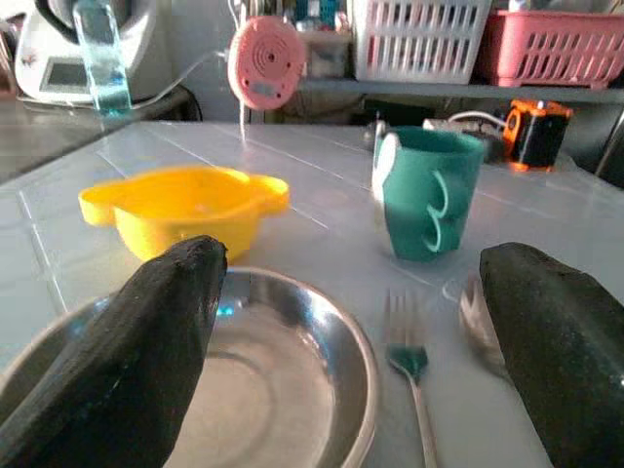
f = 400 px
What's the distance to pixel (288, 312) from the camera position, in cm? Looks like 23.2 centimeters.
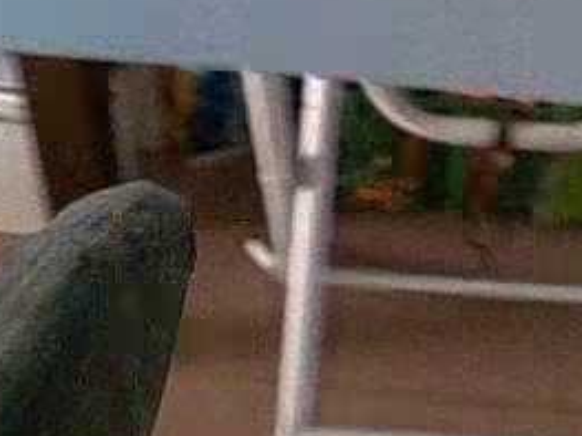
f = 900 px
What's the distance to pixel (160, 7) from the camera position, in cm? Looks like 25.6 centimeters.
